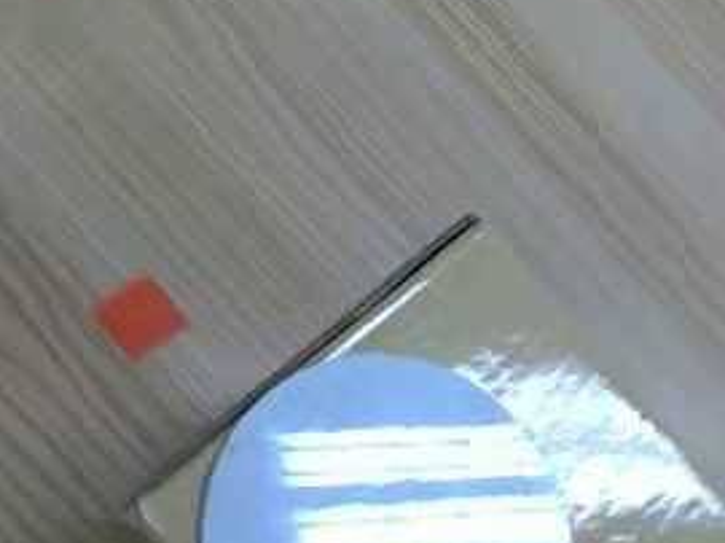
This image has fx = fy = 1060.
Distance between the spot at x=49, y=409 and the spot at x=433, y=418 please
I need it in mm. 125mm
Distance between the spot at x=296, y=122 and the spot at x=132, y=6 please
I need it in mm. 61mm
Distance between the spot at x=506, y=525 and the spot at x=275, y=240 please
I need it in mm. 152mm
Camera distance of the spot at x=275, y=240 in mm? 321mm
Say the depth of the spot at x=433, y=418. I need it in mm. 194mm
